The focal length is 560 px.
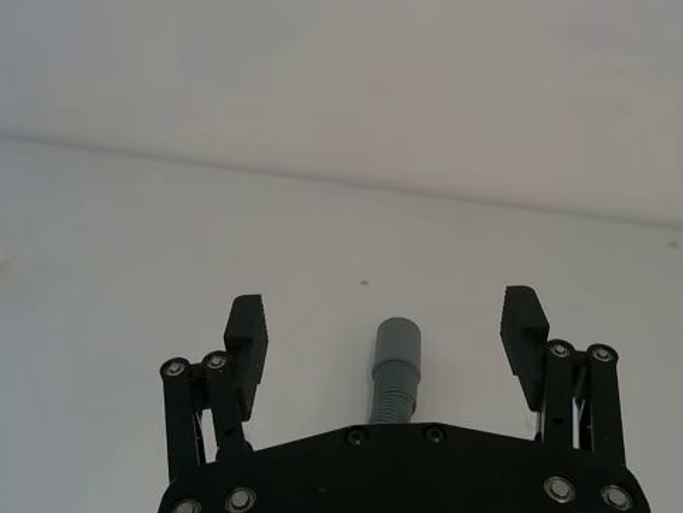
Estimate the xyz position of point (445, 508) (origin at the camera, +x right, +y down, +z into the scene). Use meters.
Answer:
(0.019, 0.046, 0.104)

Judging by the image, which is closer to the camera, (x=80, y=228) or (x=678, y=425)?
(x=678, y=425)

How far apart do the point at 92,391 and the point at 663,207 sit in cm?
48.2

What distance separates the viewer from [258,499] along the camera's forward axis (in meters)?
0.11

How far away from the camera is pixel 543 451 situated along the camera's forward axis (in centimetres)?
11.4

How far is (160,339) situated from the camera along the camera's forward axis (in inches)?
14.55

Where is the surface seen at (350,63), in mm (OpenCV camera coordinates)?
(8, -169, 480)

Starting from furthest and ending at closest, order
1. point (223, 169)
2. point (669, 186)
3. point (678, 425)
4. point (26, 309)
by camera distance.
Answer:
point (223, 169) > point (669, 186) > point (26, 309) > point (678, 425)

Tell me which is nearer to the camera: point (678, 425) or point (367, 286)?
point (678, 425)

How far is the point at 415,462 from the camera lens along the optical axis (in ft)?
0.37

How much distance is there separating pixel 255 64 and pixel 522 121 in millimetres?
247

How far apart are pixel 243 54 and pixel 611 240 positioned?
1.221ft

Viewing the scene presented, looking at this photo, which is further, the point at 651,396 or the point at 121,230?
the point at 121,230

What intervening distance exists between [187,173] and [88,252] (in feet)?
0.51

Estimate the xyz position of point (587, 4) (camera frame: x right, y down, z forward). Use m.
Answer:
(0.186, -0.191, 0.406)

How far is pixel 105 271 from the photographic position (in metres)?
0.43

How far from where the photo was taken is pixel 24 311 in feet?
1.28

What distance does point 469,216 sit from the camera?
505 millimetres

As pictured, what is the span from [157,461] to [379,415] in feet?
0.38

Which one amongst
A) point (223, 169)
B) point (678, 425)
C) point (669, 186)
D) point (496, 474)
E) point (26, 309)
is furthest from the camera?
point (223, 169)

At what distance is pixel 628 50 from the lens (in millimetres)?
418

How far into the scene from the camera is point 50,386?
0.33 metres

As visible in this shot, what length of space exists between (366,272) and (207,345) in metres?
0.13
